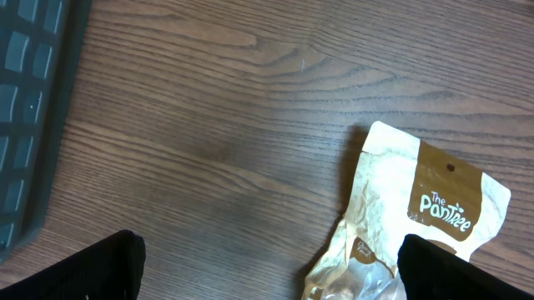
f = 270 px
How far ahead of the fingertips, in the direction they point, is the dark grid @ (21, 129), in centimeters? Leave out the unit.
11.7
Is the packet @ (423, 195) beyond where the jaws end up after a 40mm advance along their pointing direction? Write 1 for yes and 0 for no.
1
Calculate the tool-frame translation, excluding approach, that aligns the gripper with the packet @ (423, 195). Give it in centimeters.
11.9 to the right, 4.8 down
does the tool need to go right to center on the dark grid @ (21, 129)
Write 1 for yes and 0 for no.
0
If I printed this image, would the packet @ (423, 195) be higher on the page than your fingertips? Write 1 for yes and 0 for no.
1
